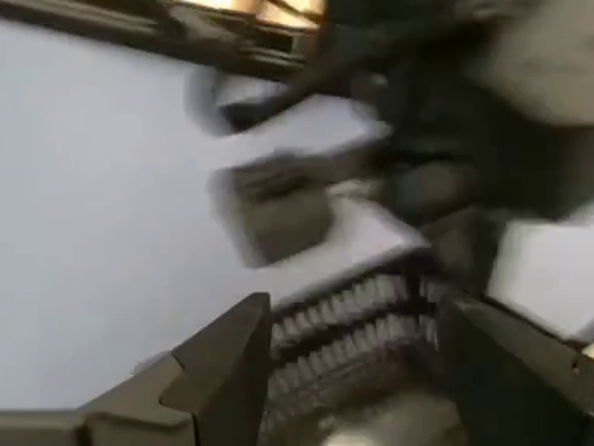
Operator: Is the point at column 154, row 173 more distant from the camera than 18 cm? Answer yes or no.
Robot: yes
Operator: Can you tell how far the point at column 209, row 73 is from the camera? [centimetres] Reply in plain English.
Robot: The point at column 209, row 73 is at a depth of 43.4 cm.
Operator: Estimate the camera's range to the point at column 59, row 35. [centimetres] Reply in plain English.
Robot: Looking through the camera, the point at column 59, row 35 is about 42.8 cm away.
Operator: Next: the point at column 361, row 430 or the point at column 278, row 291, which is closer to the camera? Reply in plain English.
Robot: Of the point at column 361, row 430 and the point at column 278, row 291, nearest the camera position is the point at column 361, row 430.
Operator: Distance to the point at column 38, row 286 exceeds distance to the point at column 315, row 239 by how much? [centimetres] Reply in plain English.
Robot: Along the depth axis, the point at column 38, row 286 lies beyond the point at column 315, row 239 by 12.3 cm.
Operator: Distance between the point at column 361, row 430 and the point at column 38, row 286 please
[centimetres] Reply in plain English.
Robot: A string stretched from the point at column 361, row 430 to the point at column 38, row 286 would measure 19.6 cm.
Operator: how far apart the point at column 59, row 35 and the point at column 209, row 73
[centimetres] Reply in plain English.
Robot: The point at column 209, row 73 lies at a distance from the point at column 59, row 35 of about 13.3 cm.
